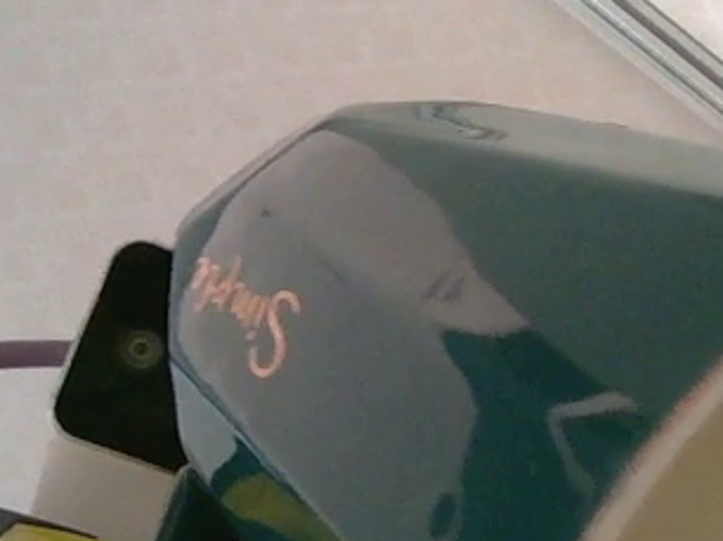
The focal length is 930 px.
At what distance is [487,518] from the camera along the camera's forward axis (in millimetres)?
69

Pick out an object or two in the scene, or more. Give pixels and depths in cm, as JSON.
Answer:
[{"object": "mug", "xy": [473, 379], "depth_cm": 7.6}]

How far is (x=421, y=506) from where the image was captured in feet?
0.247

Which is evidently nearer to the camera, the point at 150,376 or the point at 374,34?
the point at 150,376

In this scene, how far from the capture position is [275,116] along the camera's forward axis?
2.601ft

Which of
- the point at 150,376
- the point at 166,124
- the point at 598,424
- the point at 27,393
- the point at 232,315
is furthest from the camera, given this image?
the point at 166,124

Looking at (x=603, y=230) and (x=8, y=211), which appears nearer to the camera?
(x=603, y=230)

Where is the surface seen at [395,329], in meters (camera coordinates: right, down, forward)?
(0.003, 0.006, 0.088)

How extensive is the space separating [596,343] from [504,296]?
12 millimetres

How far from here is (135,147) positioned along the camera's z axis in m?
0.767

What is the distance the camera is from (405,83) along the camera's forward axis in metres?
0.819

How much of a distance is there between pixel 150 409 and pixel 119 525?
0.023 m

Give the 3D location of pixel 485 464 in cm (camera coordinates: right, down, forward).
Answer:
(1.0, 1.5, 7.1)

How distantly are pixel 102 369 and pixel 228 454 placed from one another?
7.6cm

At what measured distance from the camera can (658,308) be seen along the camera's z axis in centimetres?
6.8

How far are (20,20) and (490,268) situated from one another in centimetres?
75.0

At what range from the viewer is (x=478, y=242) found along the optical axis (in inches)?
3.41

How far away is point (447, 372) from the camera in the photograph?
79mm
